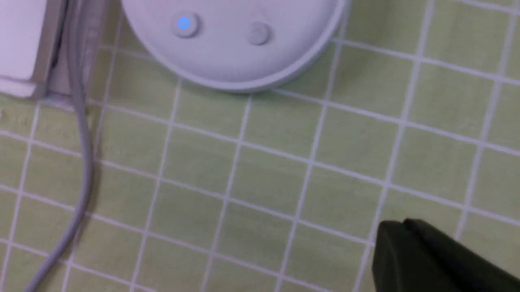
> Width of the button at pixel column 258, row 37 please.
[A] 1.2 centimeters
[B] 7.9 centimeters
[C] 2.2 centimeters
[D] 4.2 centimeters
[A]
